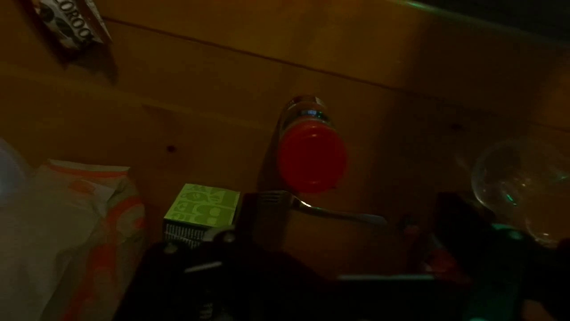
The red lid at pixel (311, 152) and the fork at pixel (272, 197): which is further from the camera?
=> The fork.
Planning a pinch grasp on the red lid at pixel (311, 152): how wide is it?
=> 0.050m.
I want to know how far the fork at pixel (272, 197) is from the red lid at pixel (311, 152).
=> 0.186m.
